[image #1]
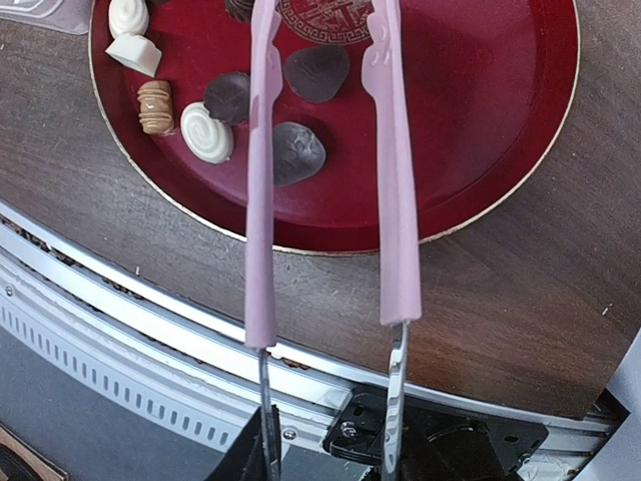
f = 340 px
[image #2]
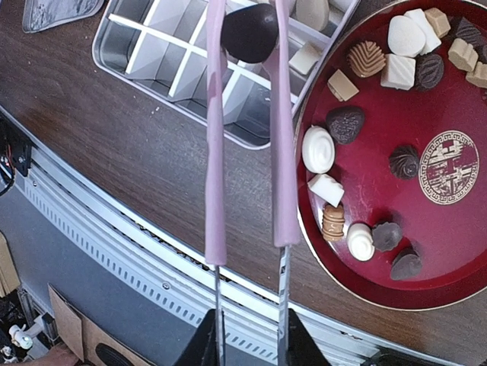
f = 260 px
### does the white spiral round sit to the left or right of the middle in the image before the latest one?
left

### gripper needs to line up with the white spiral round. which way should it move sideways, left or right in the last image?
right

